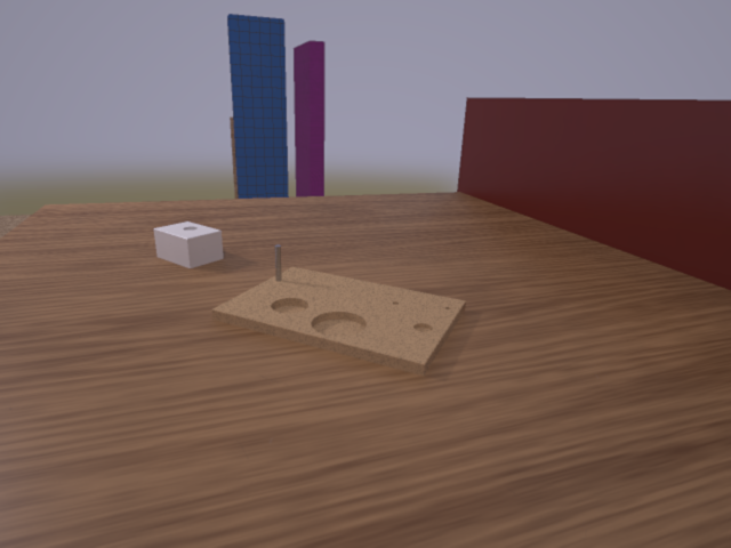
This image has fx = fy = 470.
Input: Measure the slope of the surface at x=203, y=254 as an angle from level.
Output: approx. 90 deg
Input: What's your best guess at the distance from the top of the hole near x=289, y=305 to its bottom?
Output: approx. 8 mm
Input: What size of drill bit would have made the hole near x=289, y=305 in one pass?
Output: approx. 32 mm
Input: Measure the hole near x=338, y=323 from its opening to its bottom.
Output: approx. 7 mm
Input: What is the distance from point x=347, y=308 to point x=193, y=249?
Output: approx. 209 mm
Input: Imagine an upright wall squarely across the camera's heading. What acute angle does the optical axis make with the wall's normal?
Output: approx. 20 deg
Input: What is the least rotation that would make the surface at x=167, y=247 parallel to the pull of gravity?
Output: approx. 0 deg
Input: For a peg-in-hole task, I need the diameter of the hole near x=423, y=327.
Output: approx. 15 mm
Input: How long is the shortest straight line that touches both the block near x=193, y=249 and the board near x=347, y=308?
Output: approx. 99 mm
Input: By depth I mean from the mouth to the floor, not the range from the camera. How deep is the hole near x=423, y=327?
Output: approx. 4 mm
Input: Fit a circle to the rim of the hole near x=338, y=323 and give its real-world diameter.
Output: approx. 45 mm
